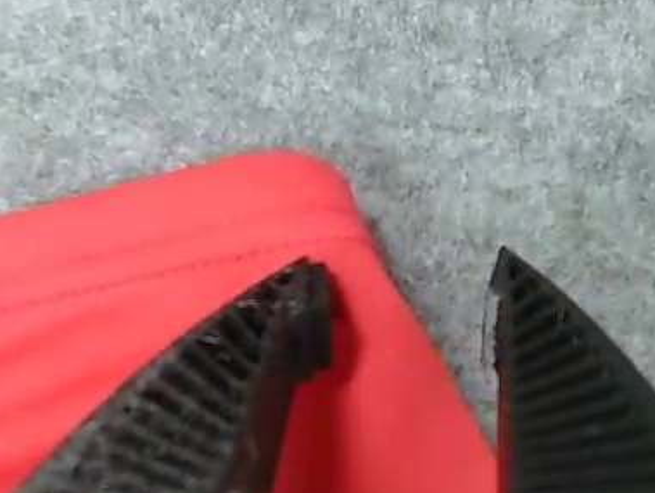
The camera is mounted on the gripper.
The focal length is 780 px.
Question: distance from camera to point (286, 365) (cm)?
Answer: 12.1

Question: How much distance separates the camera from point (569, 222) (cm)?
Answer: 14.9

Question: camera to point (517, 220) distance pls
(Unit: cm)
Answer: 14.9

